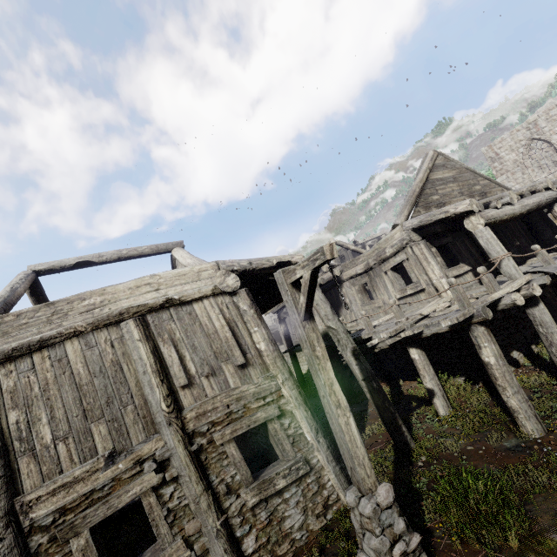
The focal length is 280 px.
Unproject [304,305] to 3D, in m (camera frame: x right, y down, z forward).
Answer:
(0.39, 0.42, 4.27)

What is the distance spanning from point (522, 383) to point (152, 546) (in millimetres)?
9848

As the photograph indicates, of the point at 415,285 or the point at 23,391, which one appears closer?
the point at 23,391

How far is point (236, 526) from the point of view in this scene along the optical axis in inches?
194

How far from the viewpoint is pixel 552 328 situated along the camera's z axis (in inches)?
277

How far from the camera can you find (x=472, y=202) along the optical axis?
8.18m

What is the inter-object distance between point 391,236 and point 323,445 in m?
7.95

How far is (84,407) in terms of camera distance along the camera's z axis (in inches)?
190

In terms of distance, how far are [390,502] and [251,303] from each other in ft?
14.1

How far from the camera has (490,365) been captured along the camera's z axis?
6188 mm

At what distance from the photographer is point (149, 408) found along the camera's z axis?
204 inches

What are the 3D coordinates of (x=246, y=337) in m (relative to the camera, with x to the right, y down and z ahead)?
(-0.73, 1.34, 6.37)

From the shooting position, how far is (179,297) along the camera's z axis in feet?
19.9

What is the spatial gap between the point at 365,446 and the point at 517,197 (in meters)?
9.40

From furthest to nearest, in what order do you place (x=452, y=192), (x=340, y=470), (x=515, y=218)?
(x=452, y=192), (x=515, y=218), (x=340, y=470)

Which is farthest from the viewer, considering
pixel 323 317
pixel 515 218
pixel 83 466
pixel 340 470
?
pixel 515 218

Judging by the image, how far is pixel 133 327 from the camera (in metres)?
5.48

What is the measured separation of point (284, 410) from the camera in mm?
6039

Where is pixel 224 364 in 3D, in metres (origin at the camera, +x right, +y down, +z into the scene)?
(-1.15, 1.83, 5.96)

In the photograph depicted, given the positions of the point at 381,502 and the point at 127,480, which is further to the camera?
the point at 127,480

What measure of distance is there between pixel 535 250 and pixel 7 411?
12975 millimetres

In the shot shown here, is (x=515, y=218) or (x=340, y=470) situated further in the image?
(x=515, y=218)

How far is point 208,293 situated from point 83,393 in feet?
9.41
